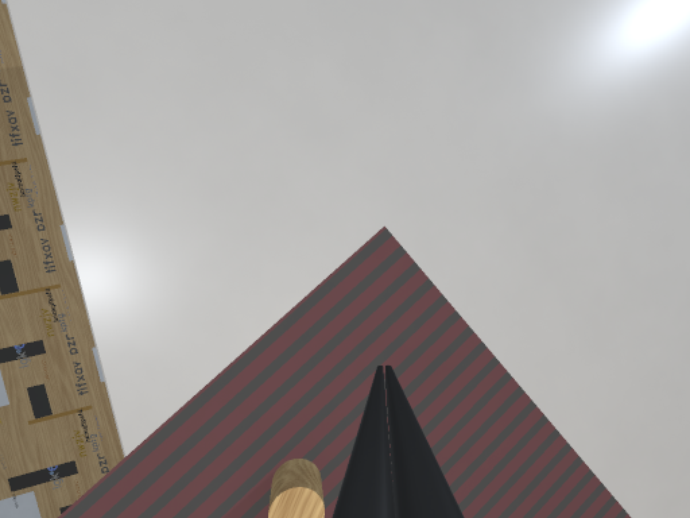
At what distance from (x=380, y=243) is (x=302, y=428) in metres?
0.143

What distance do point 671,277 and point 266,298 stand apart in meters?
0.338

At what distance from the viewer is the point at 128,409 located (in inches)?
9.77

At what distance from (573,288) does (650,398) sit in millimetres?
122

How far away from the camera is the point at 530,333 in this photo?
28.5 centimetres

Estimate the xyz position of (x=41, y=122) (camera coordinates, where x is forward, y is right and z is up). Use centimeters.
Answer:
(24.9, -18.7, 8.3)

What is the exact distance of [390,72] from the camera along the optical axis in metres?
0.279

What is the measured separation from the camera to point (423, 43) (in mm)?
283

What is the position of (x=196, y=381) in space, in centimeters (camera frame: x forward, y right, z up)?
(25.4, -9.9, -8.3)

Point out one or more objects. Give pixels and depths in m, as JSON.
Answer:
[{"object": "cylinder", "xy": [295, 501], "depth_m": 0.223}]

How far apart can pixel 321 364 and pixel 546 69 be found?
0.943ft

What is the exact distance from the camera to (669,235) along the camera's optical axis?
11.98 inches

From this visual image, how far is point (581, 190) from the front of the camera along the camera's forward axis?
295mm

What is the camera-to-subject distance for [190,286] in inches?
10.08

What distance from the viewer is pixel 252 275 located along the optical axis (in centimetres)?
26.1
